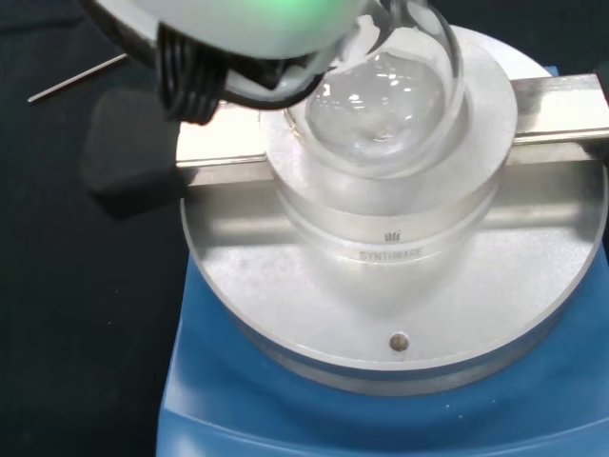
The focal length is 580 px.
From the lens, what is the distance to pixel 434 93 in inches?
6.27

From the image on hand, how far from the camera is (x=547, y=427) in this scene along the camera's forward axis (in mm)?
185

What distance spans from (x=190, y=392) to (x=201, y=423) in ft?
0.04

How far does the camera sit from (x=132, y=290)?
29.4 cm

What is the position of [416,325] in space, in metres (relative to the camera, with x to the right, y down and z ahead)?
(0.032, 0.028, 0.172)

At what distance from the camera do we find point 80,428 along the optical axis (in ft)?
0.86

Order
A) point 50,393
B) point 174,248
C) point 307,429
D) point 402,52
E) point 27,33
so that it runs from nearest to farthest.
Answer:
1. point 402,52
2. point 307,429
3. point 50,393
4. point 174,248
5. point 27,33

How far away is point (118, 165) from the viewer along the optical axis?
18.4cm

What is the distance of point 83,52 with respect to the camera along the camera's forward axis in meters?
0.38

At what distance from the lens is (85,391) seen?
0.889 feet

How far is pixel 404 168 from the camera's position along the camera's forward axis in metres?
0.17

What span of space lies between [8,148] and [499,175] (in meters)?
0.29

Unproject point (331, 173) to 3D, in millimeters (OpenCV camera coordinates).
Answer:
(7, -16, 171)

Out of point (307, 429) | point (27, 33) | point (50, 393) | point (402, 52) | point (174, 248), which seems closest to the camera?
point (402, 52)

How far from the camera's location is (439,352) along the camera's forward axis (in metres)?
0.17

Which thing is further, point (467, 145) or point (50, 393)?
point (50, 393)

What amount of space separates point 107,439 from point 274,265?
0.439 ft

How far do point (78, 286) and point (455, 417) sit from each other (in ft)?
0.66

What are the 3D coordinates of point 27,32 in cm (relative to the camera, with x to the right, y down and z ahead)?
(-19.0, -13.4, 39.8)

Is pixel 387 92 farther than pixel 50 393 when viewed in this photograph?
No

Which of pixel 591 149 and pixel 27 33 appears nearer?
pixel 591 149

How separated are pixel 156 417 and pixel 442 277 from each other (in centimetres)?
15.4
